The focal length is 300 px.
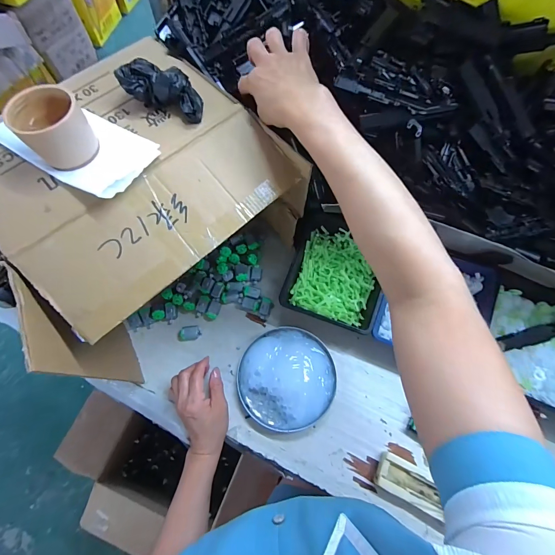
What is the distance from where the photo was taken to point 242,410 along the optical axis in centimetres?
44.9

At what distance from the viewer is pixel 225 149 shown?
34.7cm

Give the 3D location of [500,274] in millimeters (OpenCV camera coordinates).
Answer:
(331, -4, 449)

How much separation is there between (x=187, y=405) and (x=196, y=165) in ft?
0.976

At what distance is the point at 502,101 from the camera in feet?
1.300

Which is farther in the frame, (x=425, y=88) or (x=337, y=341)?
(x=337, y=341)

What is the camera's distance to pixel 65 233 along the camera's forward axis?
298 millimetres

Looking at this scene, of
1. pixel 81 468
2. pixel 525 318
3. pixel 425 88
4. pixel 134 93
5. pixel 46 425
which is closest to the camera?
pixel 134 93

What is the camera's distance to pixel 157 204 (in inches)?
12.70

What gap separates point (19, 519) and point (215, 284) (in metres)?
1.134

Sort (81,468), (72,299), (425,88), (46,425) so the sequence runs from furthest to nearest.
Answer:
(46,425), (81,468), (425,88), (72,299)

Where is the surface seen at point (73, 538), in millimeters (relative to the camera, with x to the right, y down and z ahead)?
(-650, 833, 965)

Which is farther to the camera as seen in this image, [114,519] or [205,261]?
[114,519]

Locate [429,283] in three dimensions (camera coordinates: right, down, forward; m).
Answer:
(0.116, 0.005, 0.231)

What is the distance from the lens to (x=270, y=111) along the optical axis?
0.320 meters

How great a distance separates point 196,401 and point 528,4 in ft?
2.245

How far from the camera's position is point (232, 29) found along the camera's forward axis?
0.389m

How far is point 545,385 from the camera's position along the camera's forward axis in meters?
0.427

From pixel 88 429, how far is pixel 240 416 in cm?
53.0

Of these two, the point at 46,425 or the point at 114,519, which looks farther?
the point at 46,425

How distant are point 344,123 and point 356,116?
137 millimetres

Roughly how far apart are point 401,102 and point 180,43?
0.290 metres

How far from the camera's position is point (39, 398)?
109.1 cm
